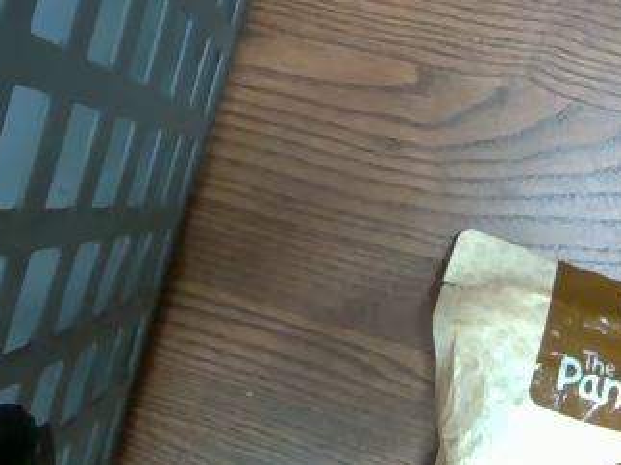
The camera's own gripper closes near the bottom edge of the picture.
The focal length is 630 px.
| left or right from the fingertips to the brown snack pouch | Right |
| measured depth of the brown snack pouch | 10 in |
